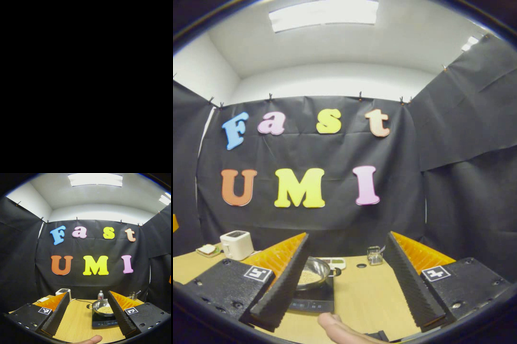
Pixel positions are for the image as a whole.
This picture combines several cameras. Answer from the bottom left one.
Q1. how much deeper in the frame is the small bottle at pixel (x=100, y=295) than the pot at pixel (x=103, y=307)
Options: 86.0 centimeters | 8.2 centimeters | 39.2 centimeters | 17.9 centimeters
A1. 17.9 centimeters

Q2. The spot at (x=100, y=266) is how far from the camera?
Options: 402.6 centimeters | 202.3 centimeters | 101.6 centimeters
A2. 101.6 centimeters

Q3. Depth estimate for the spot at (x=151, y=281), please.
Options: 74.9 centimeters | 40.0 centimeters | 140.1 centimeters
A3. 74.9 centimeters

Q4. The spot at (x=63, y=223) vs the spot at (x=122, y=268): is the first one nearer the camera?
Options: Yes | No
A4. No

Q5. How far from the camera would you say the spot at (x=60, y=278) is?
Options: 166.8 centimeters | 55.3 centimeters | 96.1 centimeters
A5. 96.1 centimeters

